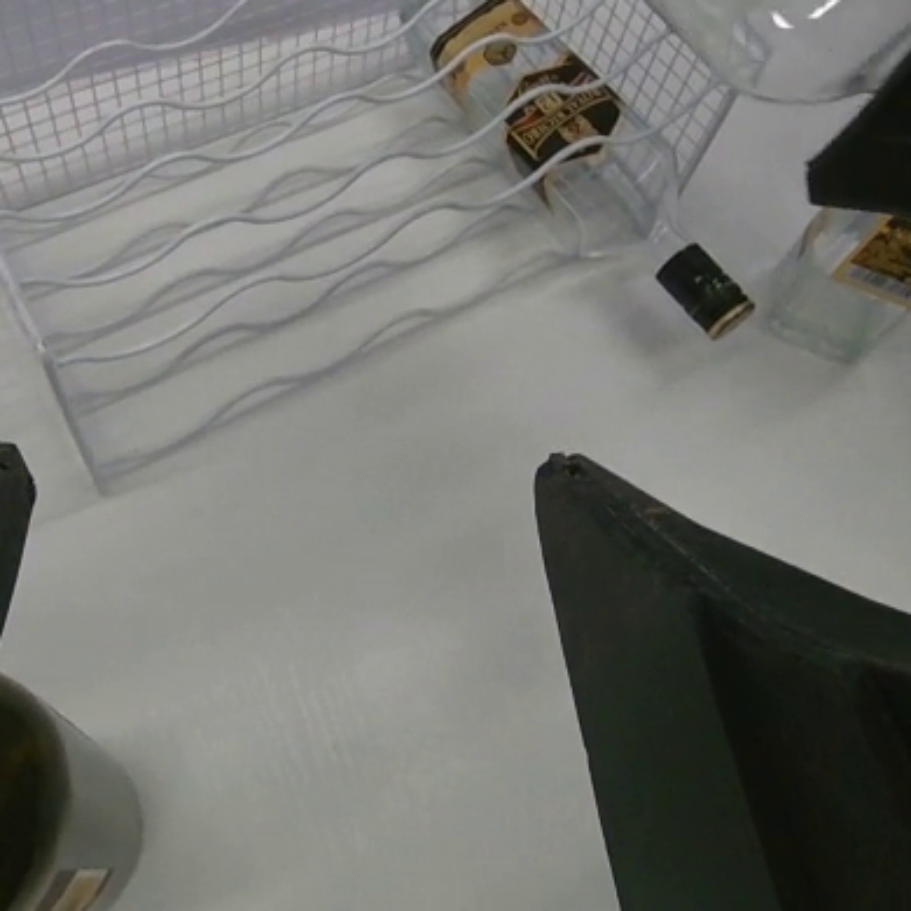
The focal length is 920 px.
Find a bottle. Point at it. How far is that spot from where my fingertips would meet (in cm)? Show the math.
Where the fingertips would meet: at (284, 477), depth: about 14.9 cm
Bottle: at (610, 192), depth: about 52.4 cm
Forward = object depth - fingertip depth = 52.4 - 14.9 = 37.5 cm
Right of the fingertips: about 17.1 cm
Down from the fingertips: about -11.6 cm
Distance = sqrt(forward^2 + right^2 + down^2) = sqrt(37.5^2 + 17.1^2 + (-11.6)^2) = 42.8 cm
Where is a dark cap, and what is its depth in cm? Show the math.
Position in the image: (694, 279)
Opposite edges: (671, 258), (737, 324)
Size in the image = sqrt((737 - 671)^2 + (324 - 258)^2) = 93 px
True size: about 4.9 cm
Distance from the camera = focal length * true size / size in the image = 920 * 4.9 / 93 = 48.5 cm
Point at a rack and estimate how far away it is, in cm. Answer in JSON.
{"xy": [211, 164], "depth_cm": 57.8}
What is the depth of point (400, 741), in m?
0.417
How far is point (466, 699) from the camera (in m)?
0.428
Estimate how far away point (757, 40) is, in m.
0.299
